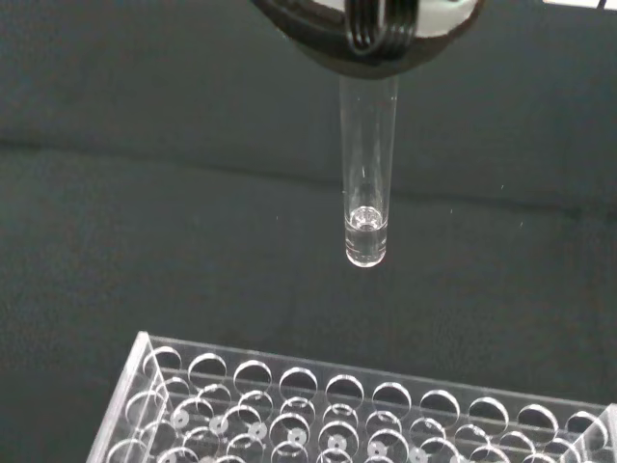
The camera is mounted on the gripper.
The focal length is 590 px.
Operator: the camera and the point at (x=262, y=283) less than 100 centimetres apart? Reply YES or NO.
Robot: YES
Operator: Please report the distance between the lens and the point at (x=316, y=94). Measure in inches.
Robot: Depth: 22.8 inches.
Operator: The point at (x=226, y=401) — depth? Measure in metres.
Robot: The camera is 0.352 metres from the point at (x=226, y=401).
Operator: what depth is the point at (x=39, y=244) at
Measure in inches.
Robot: Its depth is about 17.7 inches.
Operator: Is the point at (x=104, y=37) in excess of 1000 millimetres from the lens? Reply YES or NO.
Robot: NO
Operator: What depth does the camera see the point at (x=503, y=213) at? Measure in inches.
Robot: The depth is 19.0 inches.
